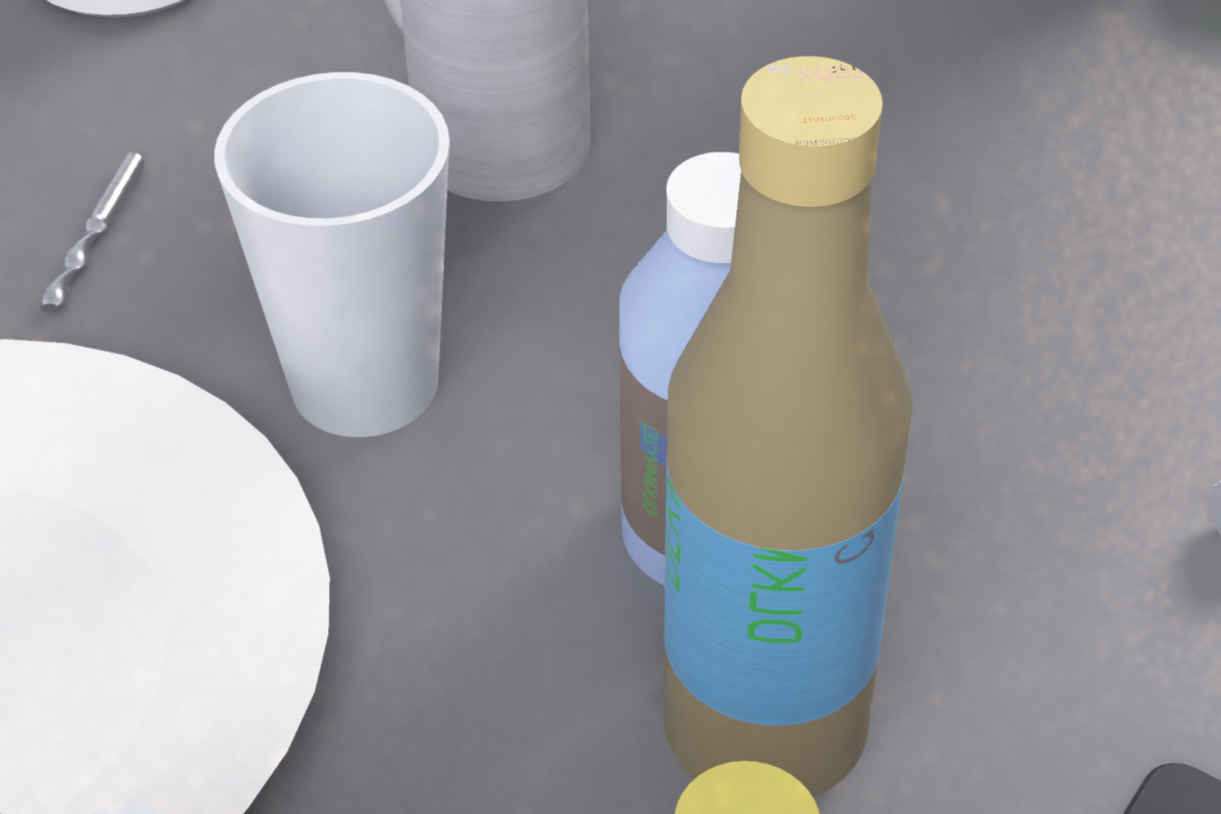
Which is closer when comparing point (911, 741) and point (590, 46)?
point (911, 741)

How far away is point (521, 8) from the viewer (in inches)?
28.46

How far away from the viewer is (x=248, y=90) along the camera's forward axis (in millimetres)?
829

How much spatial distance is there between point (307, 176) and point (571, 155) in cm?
12.8

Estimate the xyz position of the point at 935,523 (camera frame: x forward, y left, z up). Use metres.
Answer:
(0.680, -0.102, -0.037)

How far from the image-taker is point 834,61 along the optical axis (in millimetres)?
470

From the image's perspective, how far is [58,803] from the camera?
1.997 ft

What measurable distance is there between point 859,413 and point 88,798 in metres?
0.255

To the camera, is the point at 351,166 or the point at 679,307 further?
the point at 351,166

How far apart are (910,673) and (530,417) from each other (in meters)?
0.155

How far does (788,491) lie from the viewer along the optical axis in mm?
510

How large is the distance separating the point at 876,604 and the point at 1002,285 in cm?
22.2

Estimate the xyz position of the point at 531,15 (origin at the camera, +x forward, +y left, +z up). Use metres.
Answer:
(0.727, 0.027, 0.132)

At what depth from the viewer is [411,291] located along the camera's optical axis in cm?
66.2

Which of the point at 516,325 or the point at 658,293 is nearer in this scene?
the point at 658,293

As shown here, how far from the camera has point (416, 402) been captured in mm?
706

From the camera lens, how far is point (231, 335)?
739 millimetres

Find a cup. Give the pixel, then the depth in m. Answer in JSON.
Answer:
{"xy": [347, 270], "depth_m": 0.640}
